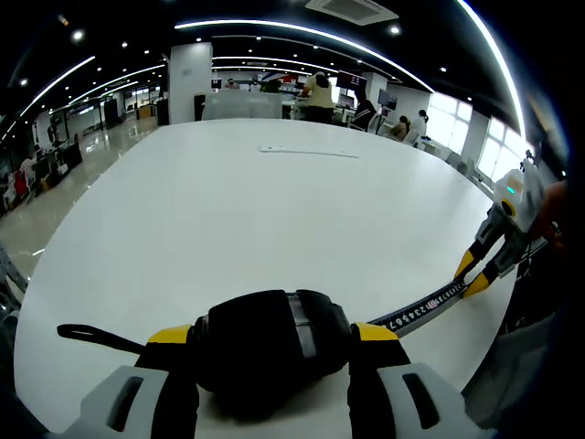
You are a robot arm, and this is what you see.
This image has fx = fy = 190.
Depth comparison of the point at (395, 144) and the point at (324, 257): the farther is the point at (395, 144).
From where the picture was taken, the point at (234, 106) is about 98 centimeters away.
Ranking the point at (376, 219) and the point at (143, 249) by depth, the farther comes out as the point at (376, 219).
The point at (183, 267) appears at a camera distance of 18 centimeters.
